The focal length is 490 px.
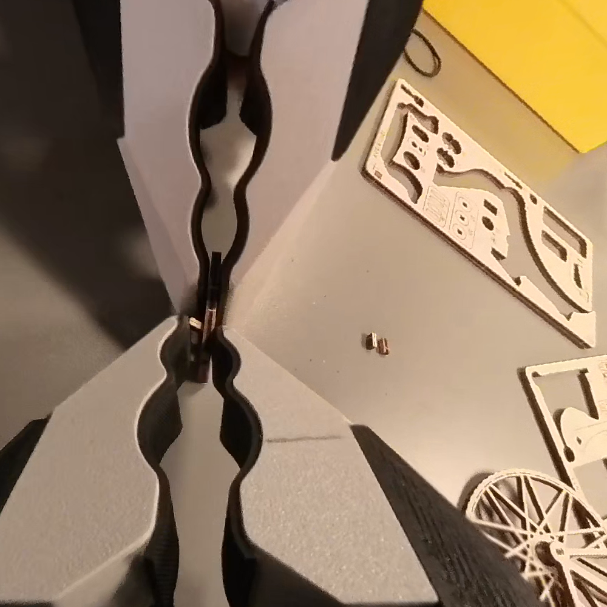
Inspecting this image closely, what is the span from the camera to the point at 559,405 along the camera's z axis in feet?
0.893

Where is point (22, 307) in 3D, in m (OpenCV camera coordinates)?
(-0.084, 0.001, 0.133)

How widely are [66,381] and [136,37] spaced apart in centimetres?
9.5

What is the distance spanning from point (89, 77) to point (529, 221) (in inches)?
10.09

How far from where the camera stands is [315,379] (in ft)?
0.615

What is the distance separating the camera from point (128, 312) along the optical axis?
15.3 cm

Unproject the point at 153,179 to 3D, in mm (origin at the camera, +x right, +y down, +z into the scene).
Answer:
(-44, -35, 140)

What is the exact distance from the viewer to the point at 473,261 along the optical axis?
28.4cm

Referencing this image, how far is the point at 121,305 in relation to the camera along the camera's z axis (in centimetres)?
15.2

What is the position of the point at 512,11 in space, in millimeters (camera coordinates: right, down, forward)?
(122, -177, 371)

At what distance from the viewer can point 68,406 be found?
0.090 meters

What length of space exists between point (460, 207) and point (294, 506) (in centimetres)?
24.7

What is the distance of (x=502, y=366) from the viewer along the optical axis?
10.21 inches

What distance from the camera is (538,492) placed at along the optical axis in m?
0.224

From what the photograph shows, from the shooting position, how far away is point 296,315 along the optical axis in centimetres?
19.6
